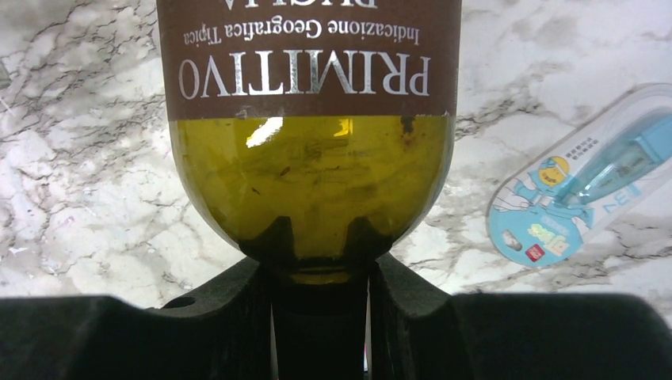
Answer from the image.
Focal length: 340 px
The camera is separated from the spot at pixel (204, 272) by 30.4 centimeters.
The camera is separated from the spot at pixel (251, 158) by 7.5 centimeters.
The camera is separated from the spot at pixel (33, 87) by 27.6 centimeters.
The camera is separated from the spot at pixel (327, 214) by 8.0 centimeters.
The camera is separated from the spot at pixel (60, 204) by 29.9 centimeters.
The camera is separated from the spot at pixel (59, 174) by 29.2 centimeters.
